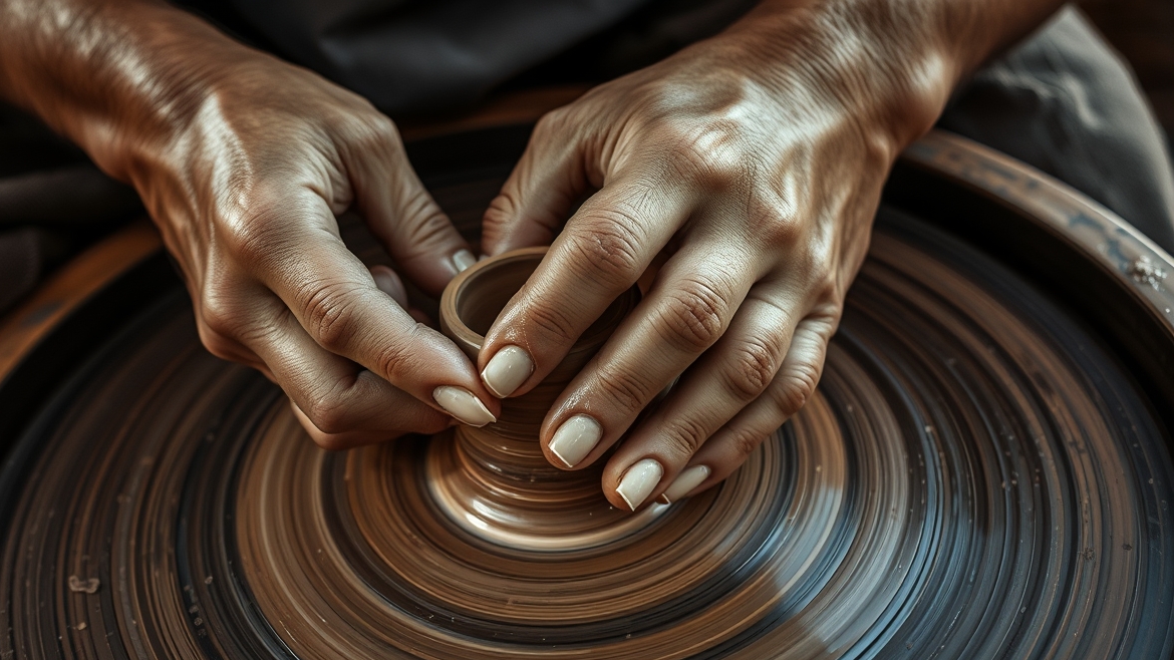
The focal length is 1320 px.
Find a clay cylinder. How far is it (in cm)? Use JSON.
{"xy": [511, 446], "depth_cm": 41.9}
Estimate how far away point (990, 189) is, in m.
0.500
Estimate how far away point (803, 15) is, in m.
0.468
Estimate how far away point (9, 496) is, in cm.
47.0
